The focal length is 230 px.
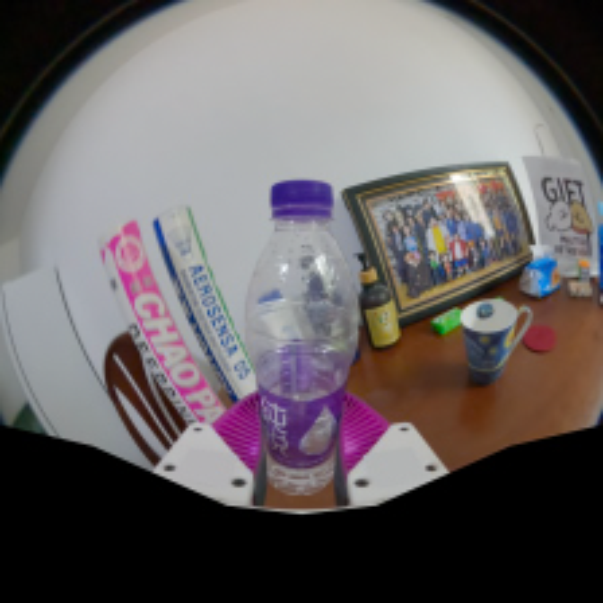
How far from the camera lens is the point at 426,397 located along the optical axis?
0.986 ft

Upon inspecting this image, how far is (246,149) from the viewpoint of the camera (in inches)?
19.82

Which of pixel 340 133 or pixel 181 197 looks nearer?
pixel 340 133

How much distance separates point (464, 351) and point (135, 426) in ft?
3.213

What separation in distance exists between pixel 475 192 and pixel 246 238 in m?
0.640

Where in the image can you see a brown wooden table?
[526, 405]

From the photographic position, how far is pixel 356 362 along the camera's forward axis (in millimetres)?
470

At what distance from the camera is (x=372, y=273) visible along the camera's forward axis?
0.444m

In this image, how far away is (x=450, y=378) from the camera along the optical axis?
1.017ft

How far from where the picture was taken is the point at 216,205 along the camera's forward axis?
1.783ft

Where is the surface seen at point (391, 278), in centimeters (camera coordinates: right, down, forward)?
(20.3, -4.9, 51.1)

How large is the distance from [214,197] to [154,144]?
0.309 m

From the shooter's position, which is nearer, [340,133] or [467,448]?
[467,448]

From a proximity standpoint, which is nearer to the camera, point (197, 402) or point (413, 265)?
point (197, 402)

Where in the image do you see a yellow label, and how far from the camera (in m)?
(380, 313), 0.440 m

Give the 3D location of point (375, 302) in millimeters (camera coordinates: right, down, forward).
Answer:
(140, 5, 440)

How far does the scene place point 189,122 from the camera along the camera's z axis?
18.41 inches

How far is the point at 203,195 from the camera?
0.533 metres

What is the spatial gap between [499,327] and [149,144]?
945 mm
